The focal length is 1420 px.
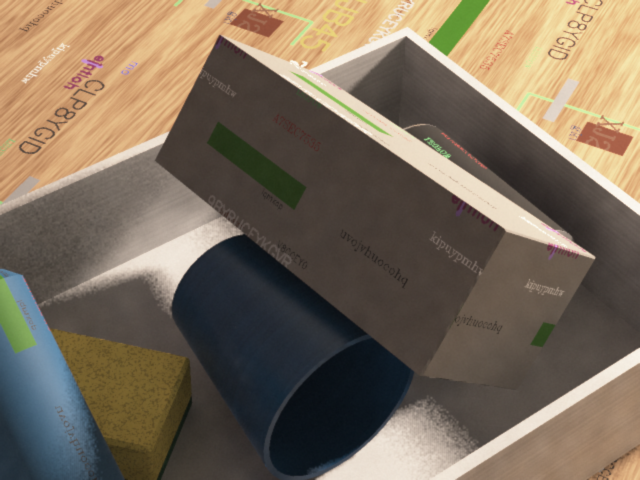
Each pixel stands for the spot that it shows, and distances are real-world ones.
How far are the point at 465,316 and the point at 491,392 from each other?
0.447 ft

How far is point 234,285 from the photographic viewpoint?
2.190 feet

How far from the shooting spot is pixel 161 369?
0.685m

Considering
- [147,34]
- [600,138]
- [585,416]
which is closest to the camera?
[585,416]

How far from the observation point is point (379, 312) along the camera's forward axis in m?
0.618

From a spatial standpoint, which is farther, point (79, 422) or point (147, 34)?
point (147, 34)

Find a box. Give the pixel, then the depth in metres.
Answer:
[373, 218], 0.628 metres

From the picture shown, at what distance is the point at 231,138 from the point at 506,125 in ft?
0.556

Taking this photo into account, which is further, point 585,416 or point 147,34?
point 147,34

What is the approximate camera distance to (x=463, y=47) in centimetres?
93.9

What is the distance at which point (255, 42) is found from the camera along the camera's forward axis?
93.7 cm

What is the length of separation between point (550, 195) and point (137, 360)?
24.3 centimetres

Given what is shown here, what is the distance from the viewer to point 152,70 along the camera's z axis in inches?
35.94

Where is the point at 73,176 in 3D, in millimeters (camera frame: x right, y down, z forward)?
(-126, -32, 726)

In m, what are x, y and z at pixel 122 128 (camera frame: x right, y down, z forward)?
(-0.121, -0.068, 0.871)

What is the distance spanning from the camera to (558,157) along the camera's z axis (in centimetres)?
75.1

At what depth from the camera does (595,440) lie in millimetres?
668

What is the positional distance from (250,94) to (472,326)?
0.166 metres
